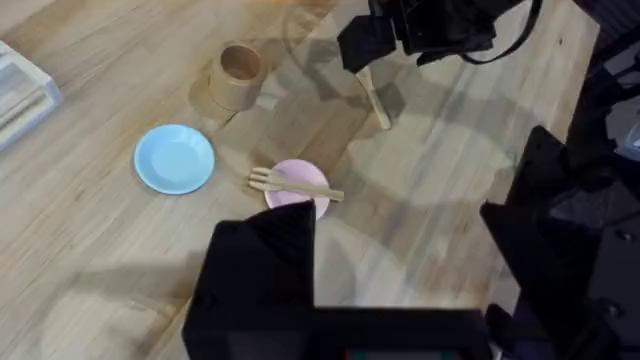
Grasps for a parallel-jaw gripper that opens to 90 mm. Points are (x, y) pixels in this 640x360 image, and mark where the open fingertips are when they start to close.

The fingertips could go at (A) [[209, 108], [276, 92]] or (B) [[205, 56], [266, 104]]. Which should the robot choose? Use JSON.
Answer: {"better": "B", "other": "slips"}

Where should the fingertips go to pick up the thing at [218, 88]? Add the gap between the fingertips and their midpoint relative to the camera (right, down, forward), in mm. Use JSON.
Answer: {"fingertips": [[202, 67], [271, 89]], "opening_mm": 80, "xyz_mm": [-92, -121, 422]}

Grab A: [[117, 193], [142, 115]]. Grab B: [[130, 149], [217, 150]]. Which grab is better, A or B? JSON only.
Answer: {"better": "B", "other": "slips"}

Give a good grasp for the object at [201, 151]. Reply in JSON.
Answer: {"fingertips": [[129, 161], [218, 162]]}

